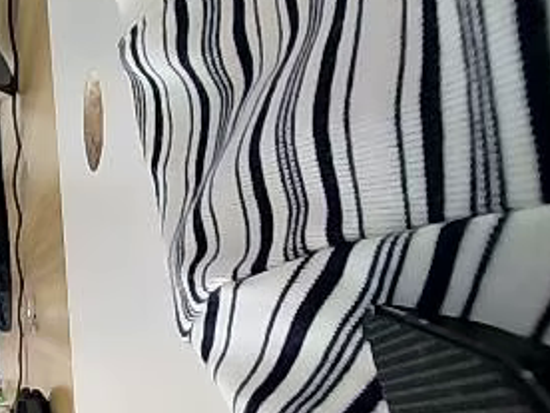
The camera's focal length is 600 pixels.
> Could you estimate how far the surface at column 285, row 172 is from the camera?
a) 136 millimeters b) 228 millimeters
a
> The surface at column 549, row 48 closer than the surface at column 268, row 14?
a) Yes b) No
a
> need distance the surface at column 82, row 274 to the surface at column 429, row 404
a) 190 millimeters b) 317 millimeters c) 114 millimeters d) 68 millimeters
b
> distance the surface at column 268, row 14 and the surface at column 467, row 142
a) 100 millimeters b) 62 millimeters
b
